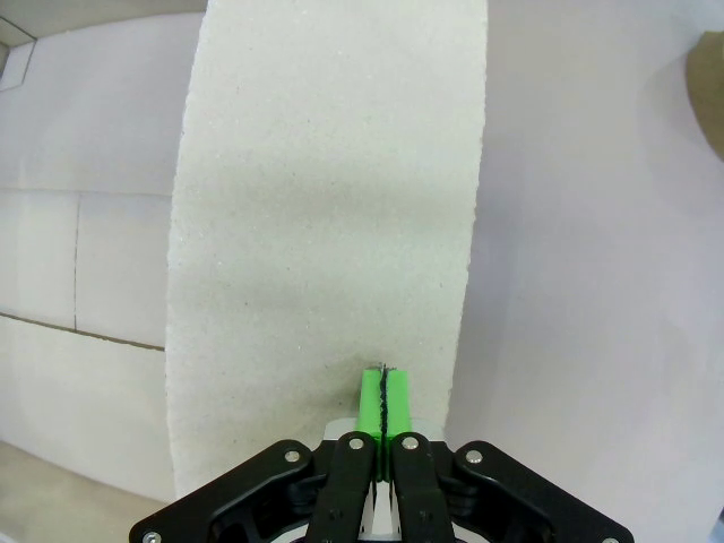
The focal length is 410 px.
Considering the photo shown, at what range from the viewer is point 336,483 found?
8.4 cm

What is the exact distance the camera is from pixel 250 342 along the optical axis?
0.427ft

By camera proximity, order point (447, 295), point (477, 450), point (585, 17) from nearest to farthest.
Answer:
point (477, 450)
point (447, 295)
point (585, 17)

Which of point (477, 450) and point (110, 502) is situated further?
point (110, 502)

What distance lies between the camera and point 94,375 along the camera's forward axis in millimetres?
235

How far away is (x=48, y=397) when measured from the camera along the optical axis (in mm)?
237

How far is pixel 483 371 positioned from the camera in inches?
9.35

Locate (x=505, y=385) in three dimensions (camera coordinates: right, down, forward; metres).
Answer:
(0.088, 0.064, 0.239)

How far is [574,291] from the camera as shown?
233mm

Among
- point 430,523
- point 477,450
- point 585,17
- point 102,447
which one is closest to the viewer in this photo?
point 430,523

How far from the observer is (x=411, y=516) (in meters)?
0.073

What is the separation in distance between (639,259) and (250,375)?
0.814ft

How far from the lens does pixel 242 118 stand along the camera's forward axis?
0.120 meters

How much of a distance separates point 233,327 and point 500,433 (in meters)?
0.191

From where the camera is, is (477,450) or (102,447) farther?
(102,447)

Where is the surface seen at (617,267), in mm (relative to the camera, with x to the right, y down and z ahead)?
(165, -9, 232)

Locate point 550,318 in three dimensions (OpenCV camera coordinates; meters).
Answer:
(0.115, 0.023, 0.235)

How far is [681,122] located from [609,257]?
0.128 m

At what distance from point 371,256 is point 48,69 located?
295 mm

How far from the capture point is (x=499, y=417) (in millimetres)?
241

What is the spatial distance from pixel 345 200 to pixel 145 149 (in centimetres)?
16.9

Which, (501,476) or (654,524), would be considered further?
(654,524)

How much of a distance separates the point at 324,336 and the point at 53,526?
1.223 feet
